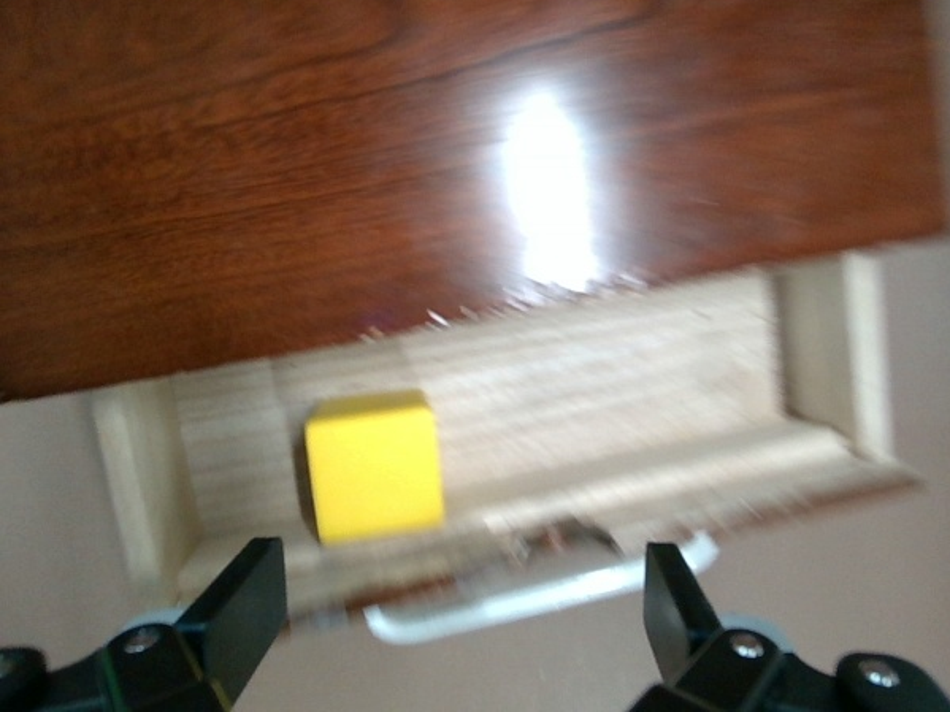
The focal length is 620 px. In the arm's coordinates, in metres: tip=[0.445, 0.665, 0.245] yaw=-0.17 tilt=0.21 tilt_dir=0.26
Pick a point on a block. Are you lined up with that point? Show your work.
Block: pixel (373, 467)
Where the gripper would land: (442, 473)
Error right in the image: about -0.027 m
Error up in the image: about 0.004 m
Image right, in the arm's axes = (cos(yaw), sin(yaw)) = (cos(-0.17), sin(-0.17)) = (0.986, -0.169)
Image up, in the arm's axes = (-sin(yaw), cos(yaw)) = (0.169, 0.986)
Move = error right * image right + error up * image up = -0.027 * (0.986, -0.169) + 0.004 * (0.169, 0.986) = (-0.026, 0.009) m
New position = tip + move = (0.445, 0.665) + (-0.026, 0.009) = (0.419, 0.674) m
Length of the move = sqrt((-0.026)^2 + 0.009^2) = 0.028 m
Lined up (within 0.02 m)? 0.028 >= 0.02, so no
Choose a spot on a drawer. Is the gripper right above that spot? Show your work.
Drawer: pixel (635, 381)
Where the gripper would land: (442, 473)
Error right in the image: about 0.100 m
Error up in the image: about 0.030 m
Image right, in the arm's axes = (cos(yaw), sin(yaw)) = (cos(-0.17), sin(-0.17)) = (0.986, -0.169)
Image up, in the arm's axes = (-sin(yaw), cos(yaw)) = (0.169, 0.986)
Move = error right * image right + error up * image up = 0.100 * (0.986, -0.169) + 0.030 * (0.169, 0.986) = (0.104, 0.013) m
New position = tip + move = (0.445, 0.665) + (0.104, 0.013) = (0.549, 0.678) m
Length of the move = sqrt(0.104^2 + 0.013^2) = 0.105 m
Lined up (within 0.02 m)? 0.105 >= 0.02, so no
